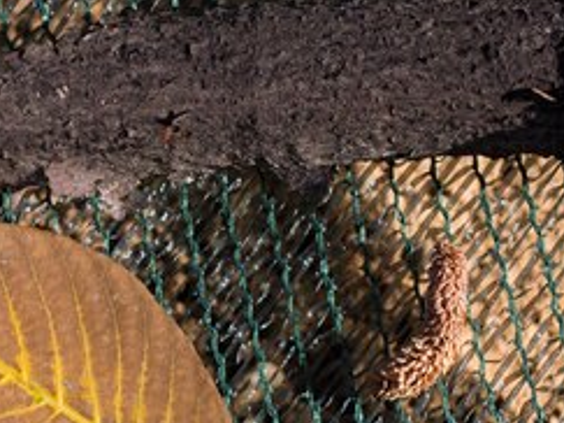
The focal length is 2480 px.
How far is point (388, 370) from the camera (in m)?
0.457
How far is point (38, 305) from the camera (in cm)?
43.4
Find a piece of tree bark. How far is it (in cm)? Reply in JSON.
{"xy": [200, 98], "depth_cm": 43.8}
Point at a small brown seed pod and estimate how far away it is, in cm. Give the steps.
Pixel: (432, 328)
Edge pixels: (405, 396), (463, 252)
Size in pixels = √((463 - 405)² + (396 - 252)²) = 155 px
Physical size ≈ 2.9 cm
Distance from the camera = focal length × physical size / size in pixels = 2480 × 2.9 / 155 = 46.4 cm
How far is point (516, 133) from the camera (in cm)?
44.0
